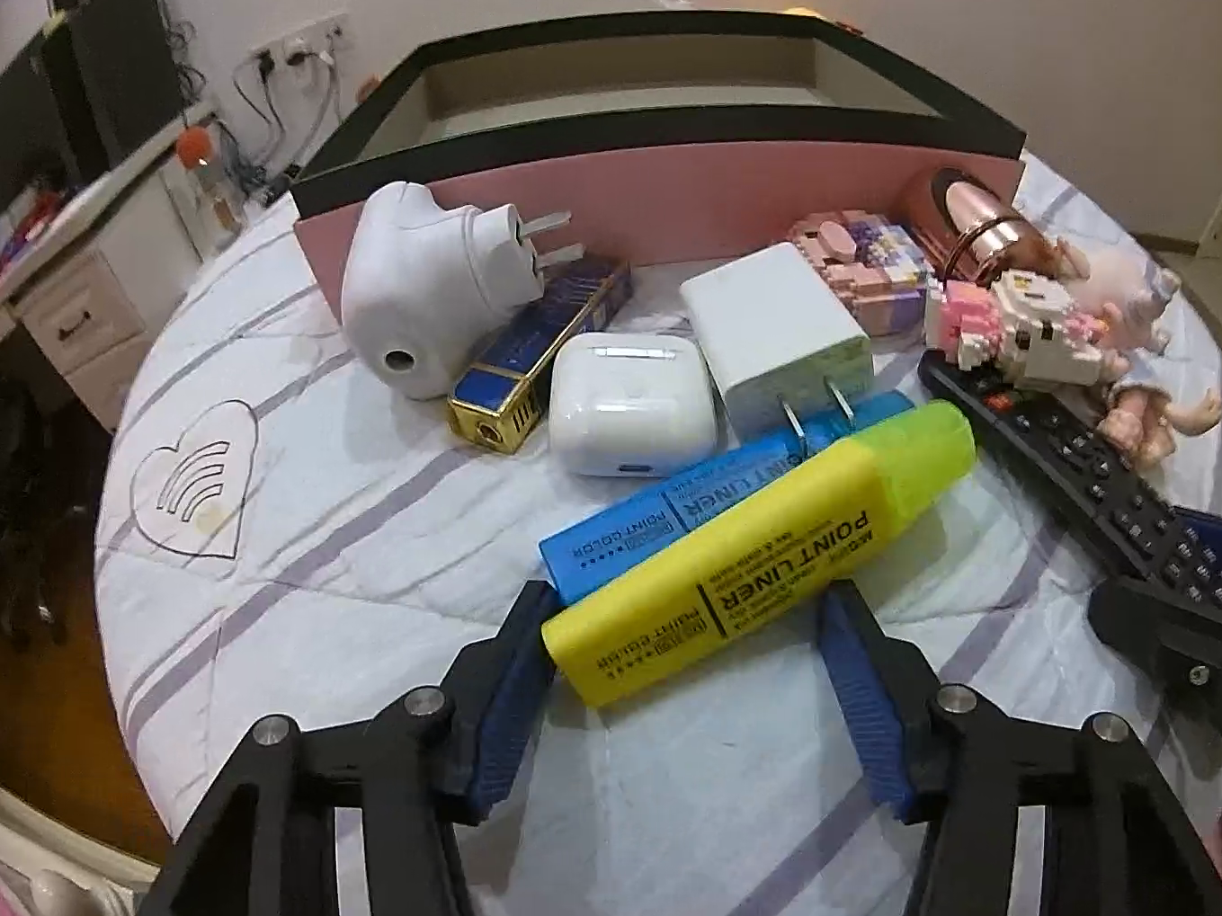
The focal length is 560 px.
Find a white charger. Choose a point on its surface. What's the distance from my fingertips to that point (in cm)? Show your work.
Where the fingertips would meet: pixel (683, 594), depth ≈ 13.1 cm
White charger: pixel (780, 335), depth ≈ 13.3 cm
Ahead = object depth − fingertip depth = 13.3 − 13.1 = 0.2 cm
Right of the fingertips ≈ 2.4 cm
Down from the fingertips ≈ -6.3 cm
Distance = √(ahead² + right² + down²) = √(0.2² + 2.4² + (-6.3)²) = 6.7 cm
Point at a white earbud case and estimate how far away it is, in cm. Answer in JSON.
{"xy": [627, 398], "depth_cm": 13.2}
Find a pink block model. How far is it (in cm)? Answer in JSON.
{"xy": [869, 272], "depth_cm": 16.4}
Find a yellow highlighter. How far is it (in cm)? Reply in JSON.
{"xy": [753, 560], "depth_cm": 10.2}
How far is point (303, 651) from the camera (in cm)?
10.3
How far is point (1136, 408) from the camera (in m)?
0.130
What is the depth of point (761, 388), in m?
0.130
